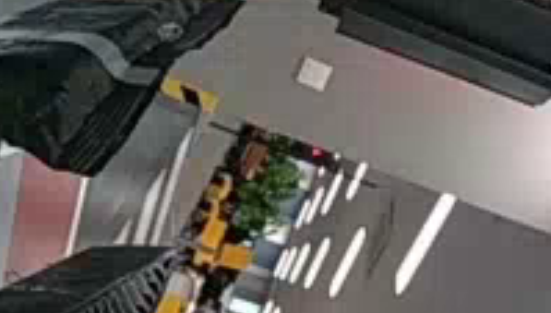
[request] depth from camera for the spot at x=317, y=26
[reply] around 94.4 inches
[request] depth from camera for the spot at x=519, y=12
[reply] around 62.7 inches
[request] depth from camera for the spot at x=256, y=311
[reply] around 397.7 inches
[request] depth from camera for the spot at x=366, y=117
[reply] around 100.9 inches
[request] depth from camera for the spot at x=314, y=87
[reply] around 100.1 inches
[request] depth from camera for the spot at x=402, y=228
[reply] around 237.2 inches
